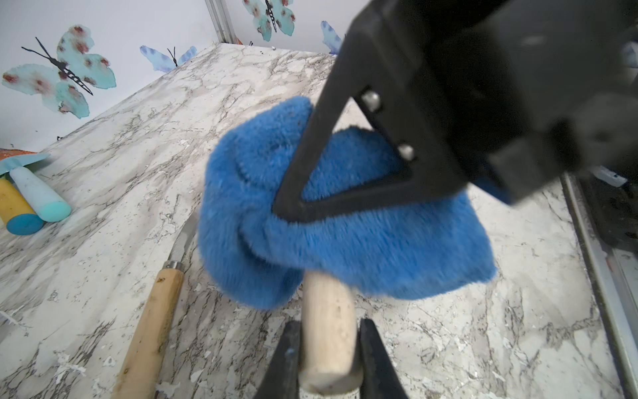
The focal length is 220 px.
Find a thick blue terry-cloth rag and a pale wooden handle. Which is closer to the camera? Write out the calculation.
Thick blue terry-cloth rag: at (410, 251), depth ≈ 9.2 cm
Pale wooden handle: at (136, 383), depth ≈ 15.1 cm
Comparison: 9.2 < 15.1
Closer: thick blue terry-cloth rag
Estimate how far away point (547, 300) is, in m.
0.18
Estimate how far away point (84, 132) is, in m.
0.37
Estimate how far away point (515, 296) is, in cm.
18.6
